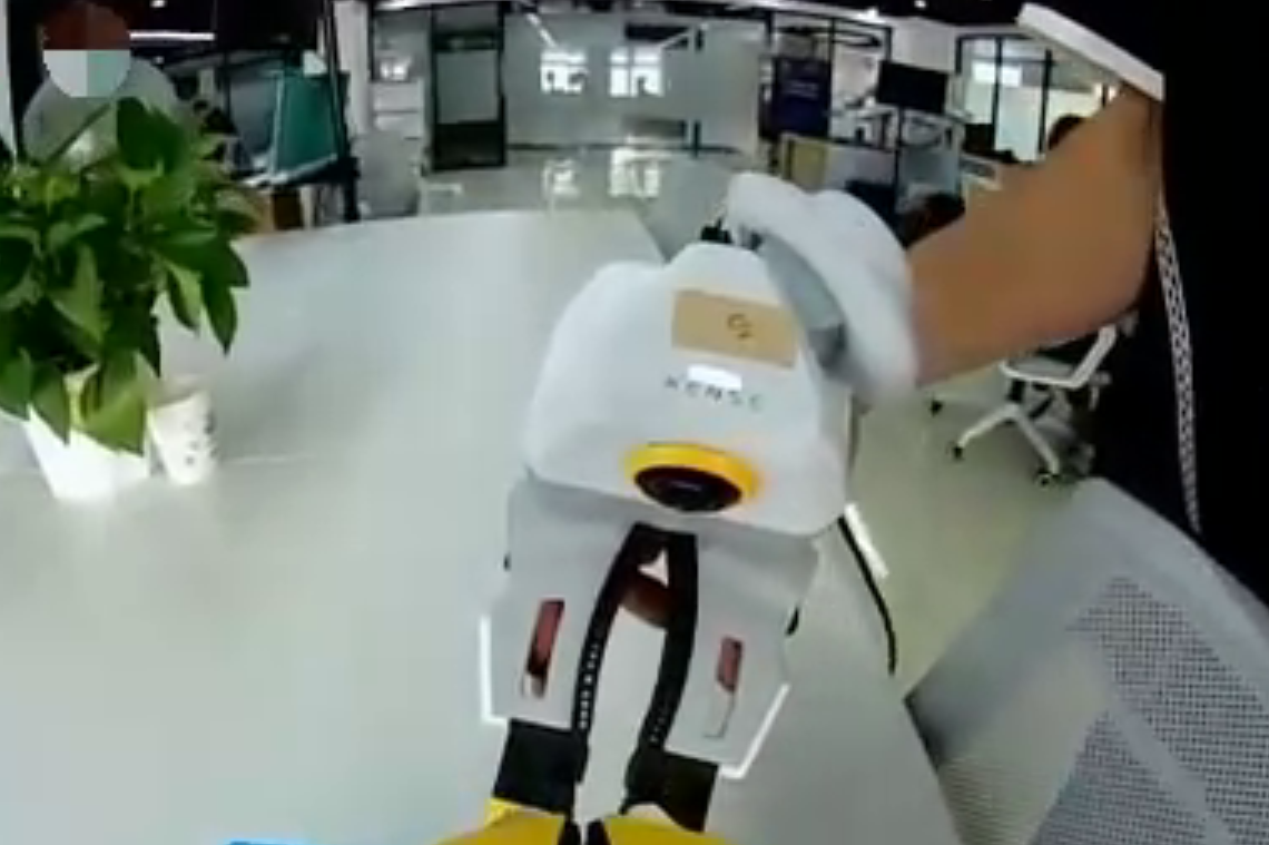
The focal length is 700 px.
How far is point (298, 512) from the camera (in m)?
0.521
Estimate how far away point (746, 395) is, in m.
0.127
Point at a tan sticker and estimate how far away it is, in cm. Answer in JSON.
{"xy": [733, 328], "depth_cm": 13.2}
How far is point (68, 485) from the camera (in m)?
0.531
